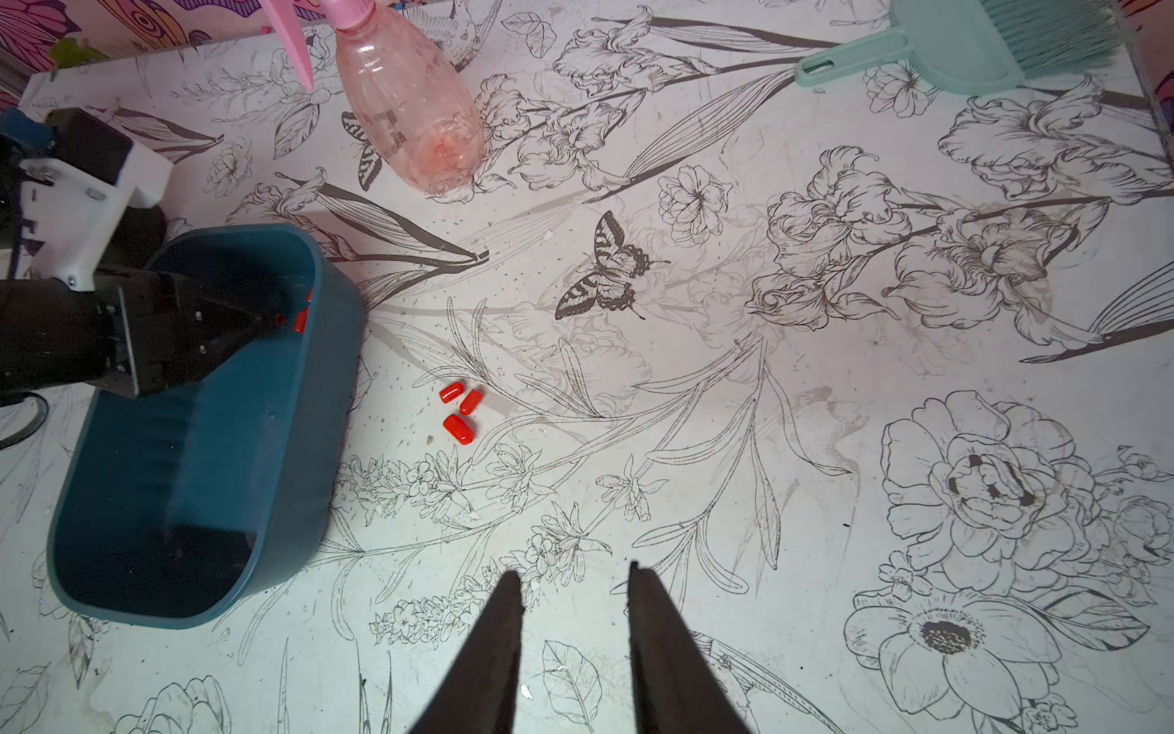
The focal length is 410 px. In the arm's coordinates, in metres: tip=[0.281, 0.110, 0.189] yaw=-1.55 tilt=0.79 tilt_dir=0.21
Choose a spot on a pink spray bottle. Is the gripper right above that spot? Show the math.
Pink spray bottle: pixel (405, 90)
Where the gripper would land: (630, 536)
Offset right in the picture ≈ -0.140 m
Offset up in the picture ≈ 0.269 m
Picture right, in the arm's axes = (cos(yaw), sin(yaw)) = (cos(-1.55), sin(-1.55)) = (0.021, -1.000)
Picture up, in the arm's axes = (-sin(yaw), cos(yaw)) = (1.000, 0.021)
Move = offset right · picture right + offset up · picture up = -0.140 · (0.021, -1.000) + 0.269 · (1.000, 0.021) = (0.266, 0.146) m
Goal = tip + move = (0.281, 0.110) + (0.266, 0.146) = (0.547, 0.256) m
Length of the move = √(0.266² + 0.146²) = 0.303 m
Lined up (within 0.02 m)? 0.303 ≥ 0.02, so no
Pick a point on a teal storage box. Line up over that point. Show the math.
Teal storage box: pixel (189, 518)
Where the gripper would land: (630, 536)
Offset right in the picture ≈ -0.342 m
Offset up in the picture ≈ 0.003 m
Picture right, in the arm's axes = (cos(yaw), sin(yaw)) = (cos(-1.55), sin(-1.55)) = (0.021, -1.000)
Picture up, in the arm's axes = (-sin(yaw), cos(yaw)) = (1.000, 0.021)
Move = offset right · picture right + offset up · picture up = -0.342 · (0.021, -1.000) + 0.003 · (1.000, 0.021) = (-0.004, 0.342) m
Goal = tip + move = (0.281, 0.110) + (-0.004, 0.342) = (0.277, 0.452) m
Length of the move = √((-0.004)² + 0.342²) = 0.342 m
Lined up before the move (within 0.02 m)? 0.342 ≥ 0.02, so no
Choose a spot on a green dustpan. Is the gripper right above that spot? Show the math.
Green dustpan: pixel (943, 34)
Where the gripper would land: (630, 536)
Offset right in the picture ≈ 0.240 m
Offset up in the picture ≈ 0.328 m
Picture right, in the arm's axes = (cos(yaw), sin(yaw)) = (cos(-1.55), sin(-1.55)) = (0.021, -1.000)
Picture up, in the arm's axes = (-sin(yaw), cos(yaw)) = (1.000, 0.021)
Move = offset right · picture right + offset up · picture up = 0.240 · (0.021, -1.000) + 0.328 · (1.000, 0.021) = (0.333, -0.233) m
Goal = tip + move = (0.281, 0.110) + (0.333, -0.233) = (0.614, -0.123) m
Length of the move = √(0.333² + (-0.233)²) = 0.406 m
Lined up (within 0.02 m)? 0.406 ≥ 0.02, so no
